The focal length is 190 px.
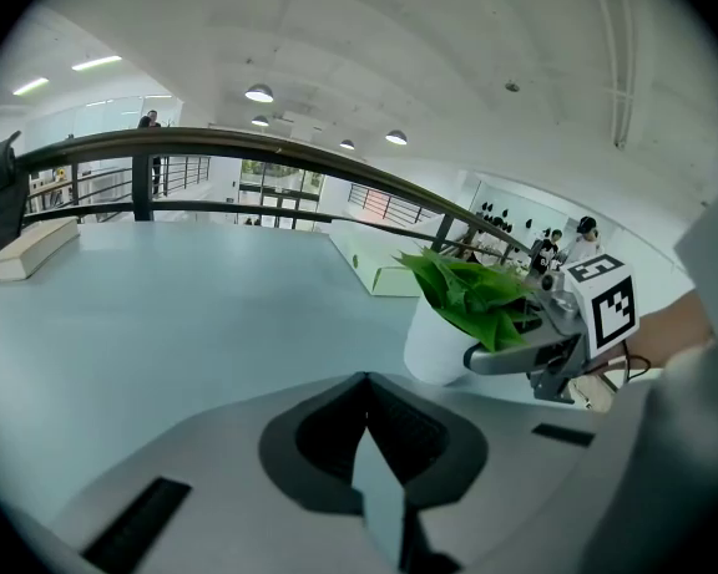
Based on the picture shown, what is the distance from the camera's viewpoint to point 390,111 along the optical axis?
11.838 feet

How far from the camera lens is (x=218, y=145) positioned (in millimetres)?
377

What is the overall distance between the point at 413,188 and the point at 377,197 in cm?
570.1

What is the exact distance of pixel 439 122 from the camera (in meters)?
3.284

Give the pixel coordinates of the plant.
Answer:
(469, 295)

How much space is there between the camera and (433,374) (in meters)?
0.179

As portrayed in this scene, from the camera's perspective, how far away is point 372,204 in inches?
238.43

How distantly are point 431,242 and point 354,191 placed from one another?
6.555m

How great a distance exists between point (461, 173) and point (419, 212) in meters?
1.457

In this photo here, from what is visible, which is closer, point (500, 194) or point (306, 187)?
point (500, 194)

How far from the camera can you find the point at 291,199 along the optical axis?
6.512m

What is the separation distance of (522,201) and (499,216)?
2.331ft

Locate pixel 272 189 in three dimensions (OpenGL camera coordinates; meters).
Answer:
(-3.209, 3.570, -6.072)

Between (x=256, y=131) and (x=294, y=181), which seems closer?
(x=256, y=131)

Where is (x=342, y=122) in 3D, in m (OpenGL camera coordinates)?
(-0.532, 5.054, -4.595)

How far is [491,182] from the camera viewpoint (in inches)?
146.76

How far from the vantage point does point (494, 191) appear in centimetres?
392.5
